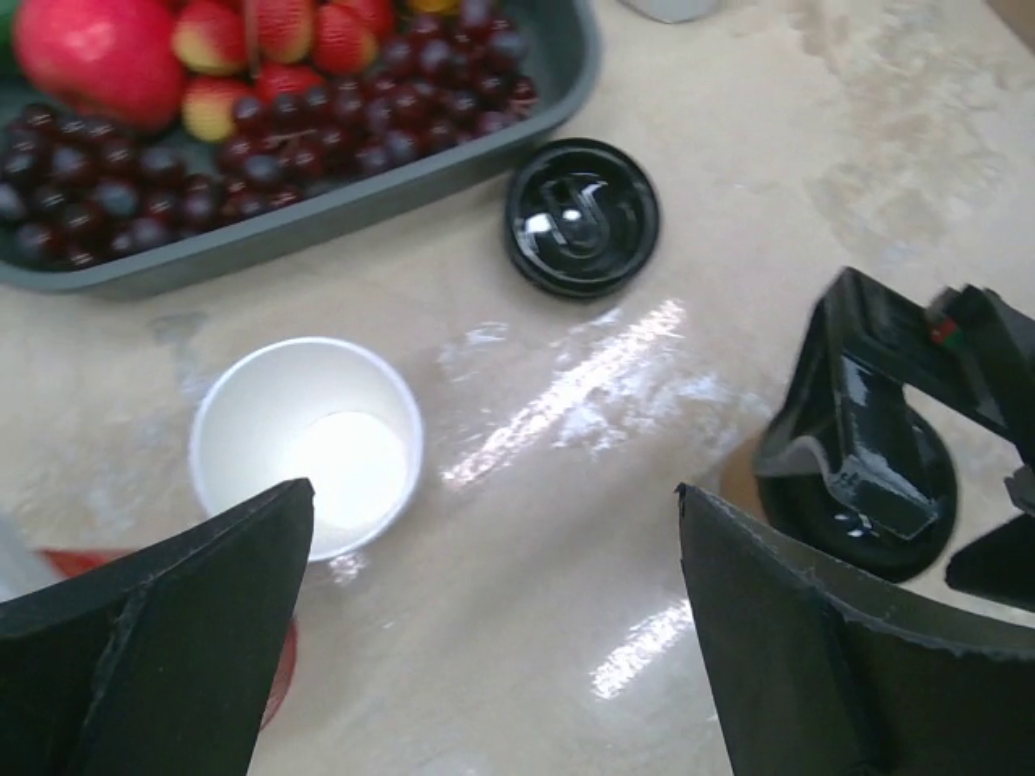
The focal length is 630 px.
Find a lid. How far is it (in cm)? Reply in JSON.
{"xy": [584, 217], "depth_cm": 36.7}
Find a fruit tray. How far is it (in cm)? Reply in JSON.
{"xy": [561, 63], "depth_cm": 38.7}
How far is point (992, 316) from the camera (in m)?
0.17
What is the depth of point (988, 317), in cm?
17.6
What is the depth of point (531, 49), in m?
0.41
